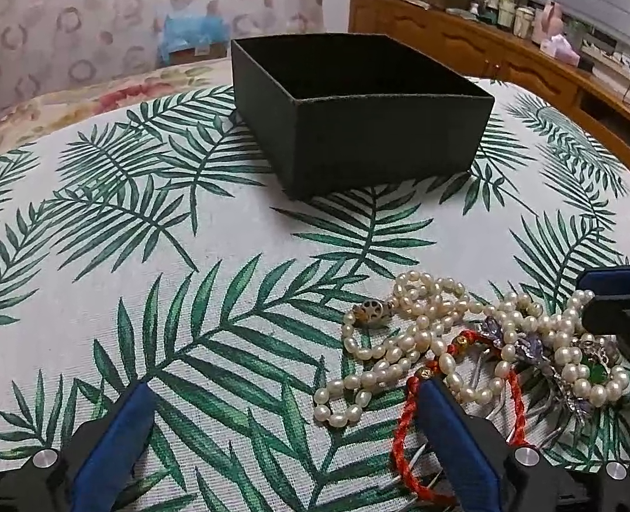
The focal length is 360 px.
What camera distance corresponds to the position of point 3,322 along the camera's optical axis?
120 millimetres

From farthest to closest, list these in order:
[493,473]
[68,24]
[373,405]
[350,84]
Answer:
[68,24] → [350,84] → [373,405] → [493,473]

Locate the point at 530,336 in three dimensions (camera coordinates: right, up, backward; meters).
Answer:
(0.089, -0.031, -0.125)

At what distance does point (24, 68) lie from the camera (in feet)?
4.070

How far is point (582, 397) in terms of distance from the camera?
10.1 cm

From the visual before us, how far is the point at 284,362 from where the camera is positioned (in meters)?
0.125

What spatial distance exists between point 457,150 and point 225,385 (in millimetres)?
182

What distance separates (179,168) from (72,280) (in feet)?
0.306

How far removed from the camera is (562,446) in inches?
4.12

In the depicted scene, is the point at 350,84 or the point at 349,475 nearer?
the point at 349,475

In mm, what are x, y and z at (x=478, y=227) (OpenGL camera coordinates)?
(91, 17, -185)

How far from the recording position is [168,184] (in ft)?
0.623

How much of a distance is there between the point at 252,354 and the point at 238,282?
0.111 ft

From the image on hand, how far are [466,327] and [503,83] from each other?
1.334 ft

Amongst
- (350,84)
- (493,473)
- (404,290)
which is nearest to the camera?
(493,473)

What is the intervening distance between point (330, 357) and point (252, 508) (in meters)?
0.060

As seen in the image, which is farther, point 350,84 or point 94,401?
point 350,84

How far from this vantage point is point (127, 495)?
0.085 metres

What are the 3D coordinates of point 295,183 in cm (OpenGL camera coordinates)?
(-0.9, 3.6, -17.6)

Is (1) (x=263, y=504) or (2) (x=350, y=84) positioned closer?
(1) (x=263, y=504)

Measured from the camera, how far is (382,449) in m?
0.105

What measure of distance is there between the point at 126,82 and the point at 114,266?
123.5 centimetres

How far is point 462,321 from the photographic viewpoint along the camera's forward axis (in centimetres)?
14.2
